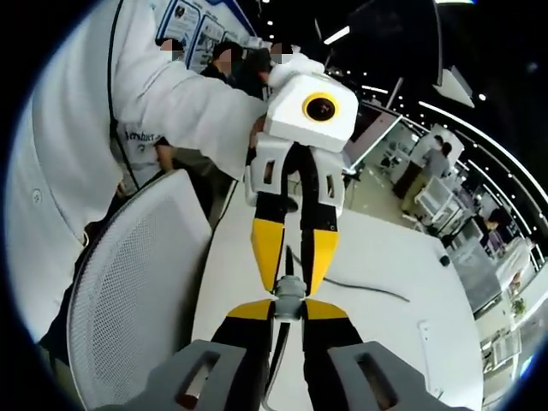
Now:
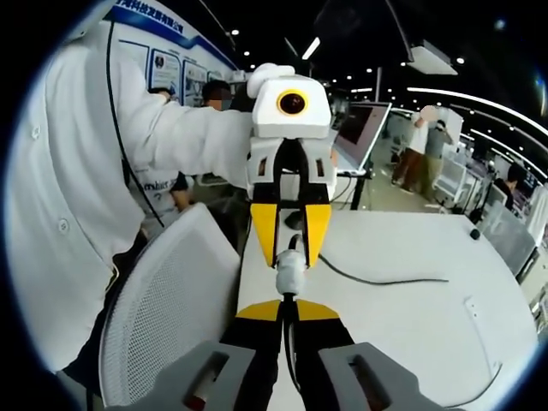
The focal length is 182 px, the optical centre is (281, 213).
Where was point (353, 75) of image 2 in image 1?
[369, 73]
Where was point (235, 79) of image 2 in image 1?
[249, 44]
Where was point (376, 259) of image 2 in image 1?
[345, 261]
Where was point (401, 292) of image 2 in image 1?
[362, 299]
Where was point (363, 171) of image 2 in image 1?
[353, 171]
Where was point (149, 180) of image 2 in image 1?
[136, 129]
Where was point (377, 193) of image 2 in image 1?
[358, 190]
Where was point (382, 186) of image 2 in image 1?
[366, 185]
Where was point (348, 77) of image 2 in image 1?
[364, 73]
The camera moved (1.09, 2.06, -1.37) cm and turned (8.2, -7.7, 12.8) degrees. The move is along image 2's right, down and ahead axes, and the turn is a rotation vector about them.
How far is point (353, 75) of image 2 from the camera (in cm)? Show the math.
Match in image 1: (369, 73)
Lens distortion: too large to triangulate
Depth by eye ≈ 361.4 cm
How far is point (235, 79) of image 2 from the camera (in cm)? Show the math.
Match in image 1: (249, 44)
Lens distortion: too large to triangulate
Depth by eye ≈ 346.8 cm
